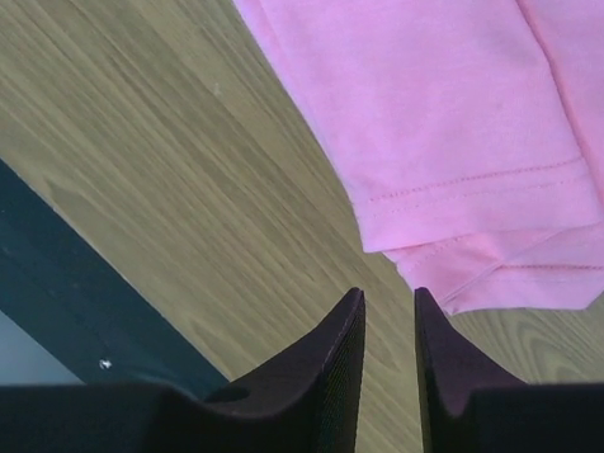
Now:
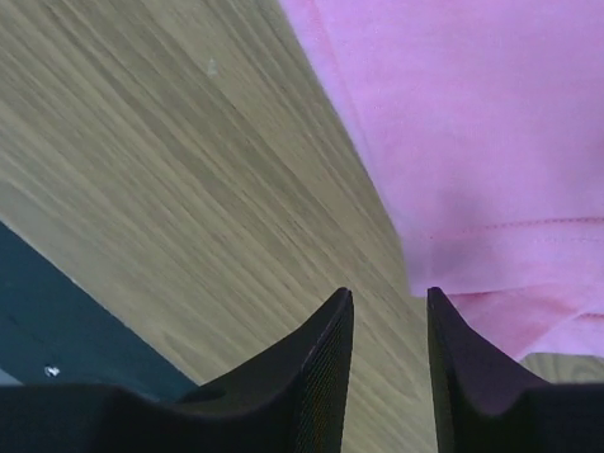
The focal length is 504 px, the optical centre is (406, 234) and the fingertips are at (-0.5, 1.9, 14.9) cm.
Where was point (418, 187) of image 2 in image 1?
[359, 162]
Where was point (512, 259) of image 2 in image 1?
[436, 215]
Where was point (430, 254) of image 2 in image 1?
[374, 215]
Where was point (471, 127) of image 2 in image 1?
[393, 113]
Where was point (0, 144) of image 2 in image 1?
[75, 162]
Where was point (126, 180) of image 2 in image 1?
[161, 184]
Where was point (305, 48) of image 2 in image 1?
[271, 64]
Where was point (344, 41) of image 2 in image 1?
[295, 56]
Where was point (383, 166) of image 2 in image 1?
[333, 148]
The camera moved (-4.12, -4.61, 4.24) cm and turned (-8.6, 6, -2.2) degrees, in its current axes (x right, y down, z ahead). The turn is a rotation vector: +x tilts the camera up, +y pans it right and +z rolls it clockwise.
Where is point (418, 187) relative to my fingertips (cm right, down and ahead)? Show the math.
Match in image 1: (359, 162)
Lens distortion: small
With the camera's turn undone = (359, 162) rotated by (8.6, -6, 2.2) degrees = (307, 78)
Disparity in x = 307 − 418 = -111 px
Pixels from centre = 307 − 406 = -99 px
Depth = (focal length × move right − pixels from centre × move ahead) ÷ disparity = (504 × (-4.12) − (-99) × 4.24) ÷ (-111) = (-2076.48 − (-419.76)) ÷ (-111) = -1656.72 ÷ (-111) = 14.9 cm
Right of the camera = (x − centre x) × depth ÷ focal length = (418 − 406) × 14.9 ÷ 504 = 0.4 cm
Down from the camera = (y − centre y) × depth ÷ focal length = (187 − 234) × 14.9 ÷ 504 = -1.4 cm
From the fingertips = (right, down, depth) − fingertips = (0.4, -1.4, 14.9) − (-0.5, 1.9, 14.9) = (0.9, -3.3, 0.0) cm
Between the fingers? no
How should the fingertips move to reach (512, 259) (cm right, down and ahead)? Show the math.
Match in image 1: (436, 215)
Lens distortion: small
With the camera's turn undone = (436, 215) rotated by (8.6, -6, 2.2) degrees = (385, 138)
Disparity in x = 385 − 512 = -127 px
Pixels from centre = 385 − 406 = -21 px
Depth = (focal length × move right − pixels from centre × move ahead) ÷ disparity = (504 × (-4.12) − (-21) × 4.24) ÷ (-127) = (-2076.48 − (-89.04)) ÷ (-127) = -1987.44 ÷ (-127) = 15.6 cm
Right of the camera = (x − centre x) × depth ÷ focal length = (512 − 406) × 15.6 ÷ 504 = 3.3 cm
Down from the camera = (y − centre y) × depth ÷ focal length = (259 − 234) × 15.6 ÷ 504 = 0.8 cm
From the fingertips = (right, down, depth) − fingertips = (3.3, 0.8, 15.6) − (-0.5, 1.9, 14.9) = (3.8, -1.1, 0.7) cm
Between the fingers? maybe
